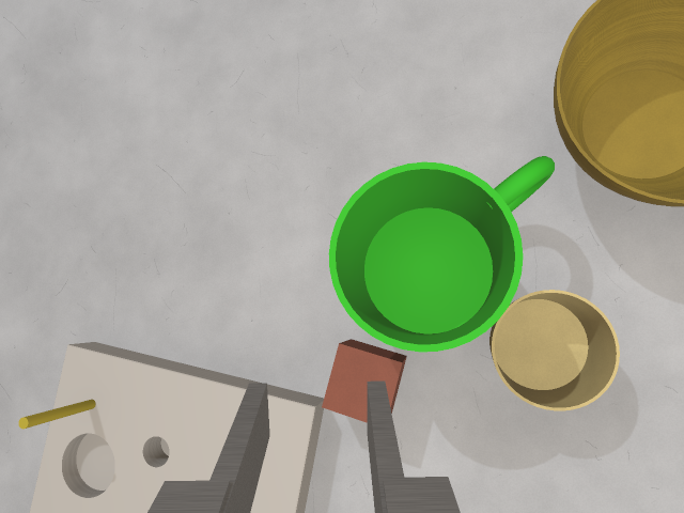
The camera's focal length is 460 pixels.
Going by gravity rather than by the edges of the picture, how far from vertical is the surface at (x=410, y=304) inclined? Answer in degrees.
90
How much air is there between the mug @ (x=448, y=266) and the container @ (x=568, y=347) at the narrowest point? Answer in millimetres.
5
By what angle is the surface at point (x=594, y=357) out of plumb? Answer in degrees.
5
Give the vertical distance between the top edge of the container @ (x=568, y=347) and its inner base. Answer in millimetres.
33
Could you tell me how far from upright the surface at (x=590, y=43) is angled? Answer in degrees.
25
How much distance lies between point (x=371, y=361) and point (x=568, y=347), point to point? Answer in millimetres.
108
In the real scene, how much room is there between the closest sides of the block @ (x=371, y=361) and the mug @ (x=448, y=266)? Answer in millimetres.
12
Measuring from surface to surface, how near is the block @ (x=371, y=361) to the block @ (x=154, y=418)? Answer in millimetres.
7
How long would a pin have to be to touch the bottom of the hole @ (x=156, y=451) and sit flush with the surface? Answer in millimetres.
18
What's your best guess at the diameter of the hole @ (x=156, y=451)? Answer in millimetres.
18
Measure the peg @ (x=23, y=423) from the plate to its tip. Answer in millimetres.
48
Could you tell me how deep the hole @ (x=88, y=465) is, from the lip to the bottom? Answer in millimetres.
12
